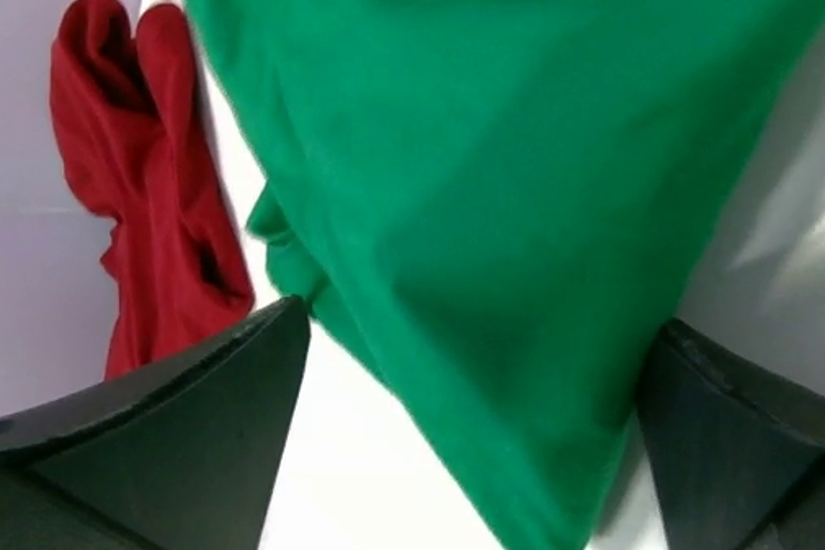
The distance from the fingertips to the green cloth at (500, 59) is 5.7 centimeters.
